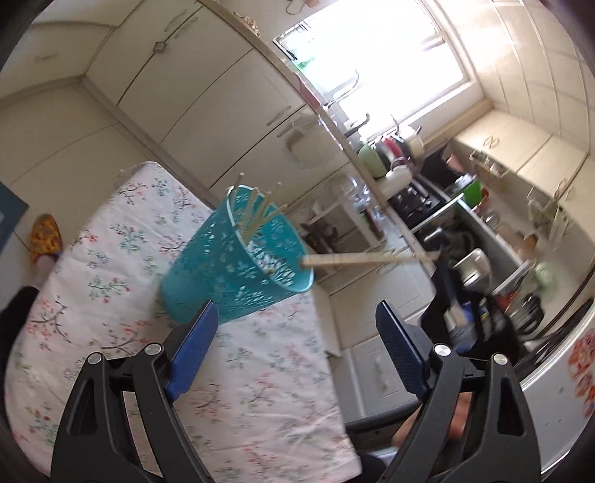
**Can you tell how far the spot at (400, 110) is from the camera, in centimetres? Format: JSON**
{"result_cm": 146.2}

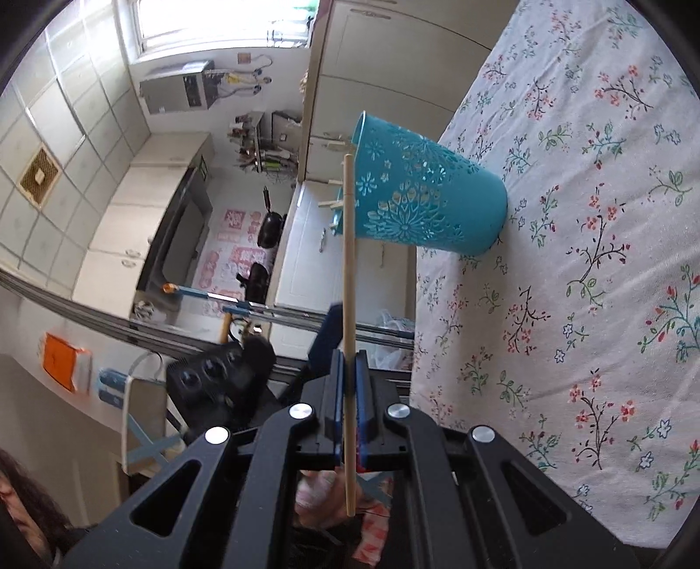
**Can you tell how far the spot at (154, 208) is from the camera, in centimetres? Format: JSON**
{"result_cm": 139.9}

